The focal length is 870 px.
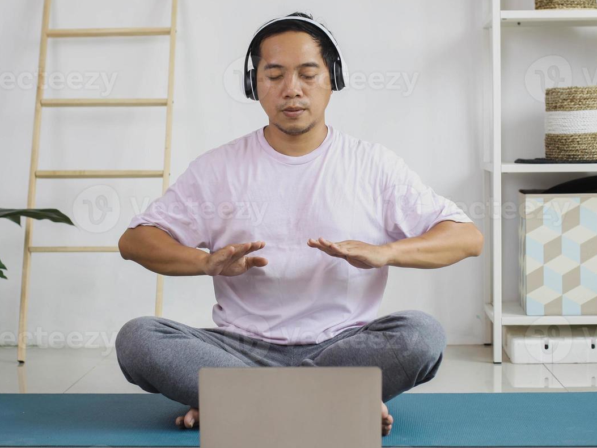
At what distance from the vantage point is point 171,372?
2026 millimetres

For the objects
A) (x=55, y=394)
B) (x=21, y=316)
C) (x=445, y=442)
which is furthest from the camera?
(x=21, y=316)

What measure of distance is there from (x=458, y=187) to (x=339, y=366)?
1593 millimetres

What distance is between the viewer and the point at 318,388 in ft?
5.32

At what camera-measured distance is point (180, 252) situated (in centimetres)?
209

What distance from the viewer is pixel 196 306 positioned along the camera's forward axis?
3.33m

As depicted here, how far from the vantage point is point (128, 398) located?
2.48 meters

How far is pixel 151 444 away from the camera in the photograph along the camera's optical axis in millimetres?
2011

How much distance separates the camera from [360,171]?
2227mm

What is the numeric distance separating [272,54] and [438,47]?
1.27 metres

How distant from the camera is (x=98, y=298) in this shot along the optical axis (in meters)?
3.34

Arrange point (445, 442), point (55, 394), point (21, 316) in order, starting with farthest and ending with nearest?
point (21, 316) → point (55, 394) → point (445, 442)

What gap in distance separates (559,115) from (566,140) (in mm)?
90

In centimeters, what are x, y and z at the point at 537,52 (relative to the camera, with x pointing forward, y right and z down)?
(325, 88, -64)

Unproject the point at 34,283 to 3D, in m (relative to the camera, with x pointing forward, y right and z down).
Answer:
(3.34, -1.01, 0.23)

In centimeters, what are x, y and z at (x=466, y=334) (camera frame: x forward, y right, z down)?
(332, 64, 42)

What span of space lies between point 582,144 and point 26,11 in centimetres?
209

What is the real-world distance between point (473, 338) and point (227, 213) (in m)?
1.48

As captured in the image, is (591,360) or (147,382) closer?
(147,382)

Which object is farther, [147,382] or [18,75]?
[18,75]

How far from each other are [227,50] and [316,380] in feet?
6.36

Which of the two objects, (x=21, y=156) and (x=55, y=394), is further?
(x=21, y=156)

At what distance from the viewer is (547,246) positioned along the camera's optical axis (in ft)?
9.79
